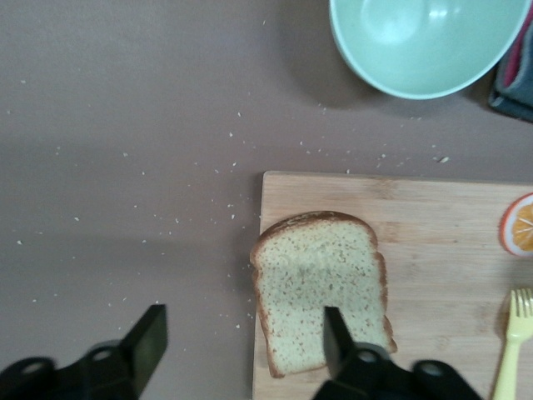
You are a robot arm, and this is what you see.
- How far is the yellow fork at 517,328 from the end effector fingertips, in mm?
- about 275 millimetres
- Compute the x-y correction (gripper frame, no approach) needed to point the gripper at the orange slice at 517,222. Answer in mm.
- right 222 millimetres, then up 29 millimetres
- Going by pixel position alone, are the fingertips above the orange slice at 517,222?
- no
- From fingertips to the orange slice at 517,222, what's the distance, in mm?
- about 248 millimetres
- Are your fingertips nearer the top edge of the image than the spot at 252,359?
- yes
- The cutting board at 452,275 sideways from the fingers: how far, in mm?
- right 176 millimetres
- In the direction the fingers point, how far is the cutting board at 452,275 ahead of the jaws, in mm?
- about 117 millimetres
